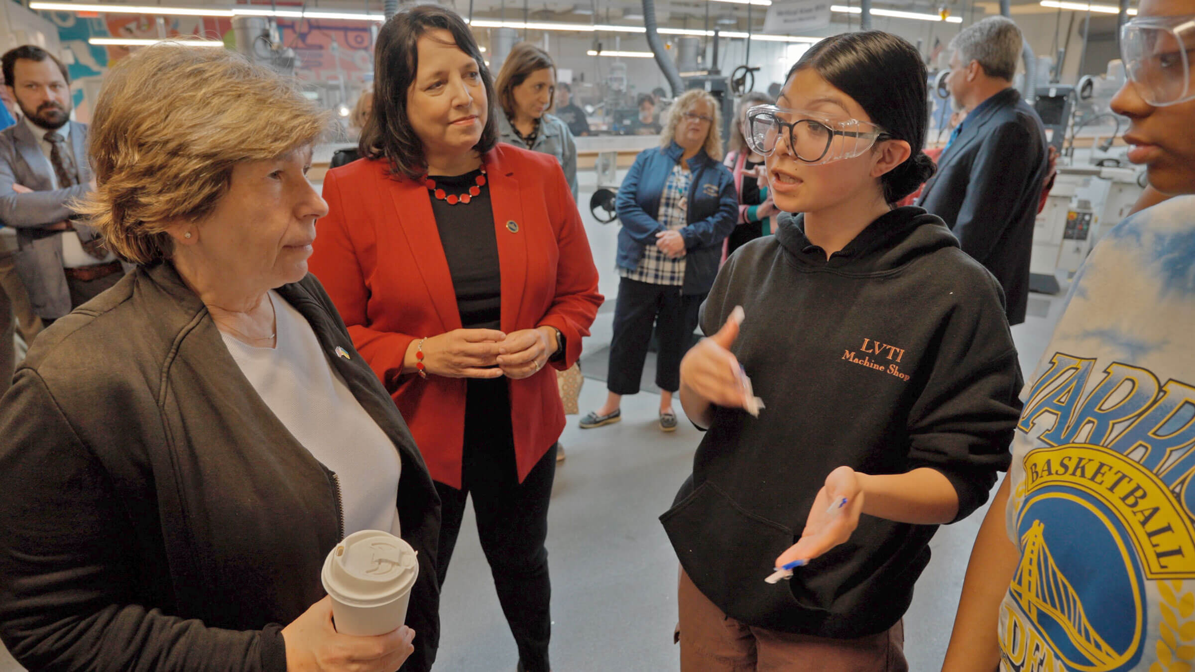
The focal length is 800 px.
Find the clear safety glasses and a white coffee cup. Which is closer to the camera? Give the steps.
Clear safety glasses: pixel (809, 134), depth ≈ 90.2 cm
White coffee cup: pixel (369, 583), depth ≈ 70.7 cm
Comparison: 70.7 < 90.2
Answer: white coffee cup
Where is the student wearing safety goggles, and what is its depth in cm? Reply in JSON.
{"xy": [834, 387], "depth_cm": 88.6}
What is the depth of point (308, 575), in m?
0.834
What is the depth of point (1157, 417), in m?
0.560
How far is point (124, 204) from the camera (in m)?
0.790
